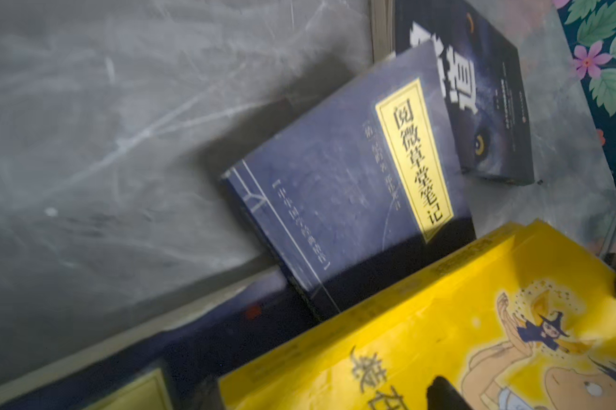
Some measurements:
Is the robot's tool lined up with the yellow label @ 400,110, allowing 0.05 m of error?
Nope.
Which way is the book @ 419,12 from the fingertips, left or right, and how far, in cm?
The left/right displacement of the book @ 419,12 relative to the tool tip is 6.9 cm right.
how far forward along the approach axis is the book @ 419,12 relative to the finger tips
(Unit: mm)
Along where the gripper points, the separation between its tips and the book @ 419,12 is 221 mm.
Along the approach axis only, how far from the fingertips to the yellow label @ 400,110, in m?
Along where the gripper points, the separation between its tips and the yellow label @ 400,110 is 0.118 m.
